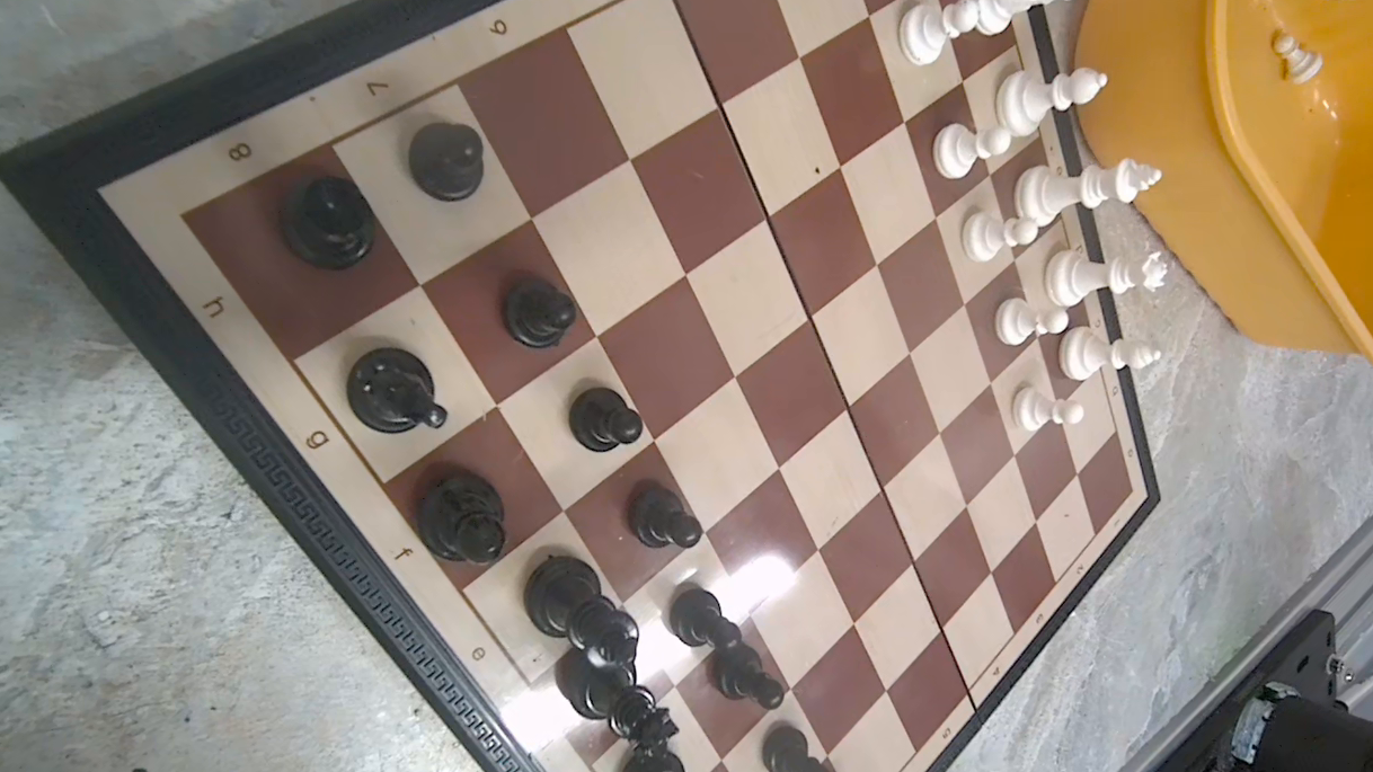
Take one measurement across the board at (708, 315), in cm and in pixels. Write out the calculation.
Actual size ≈ 28.7 cm
Opposite edges: (353, 605), (1048, 39)
Apparent size = √((1048 − 353)² + (605 − 39)²) = 896 px
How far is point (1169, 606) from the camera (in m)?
0.407
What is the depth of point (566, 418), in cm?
19.9
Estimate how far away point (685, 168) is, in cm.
20.8
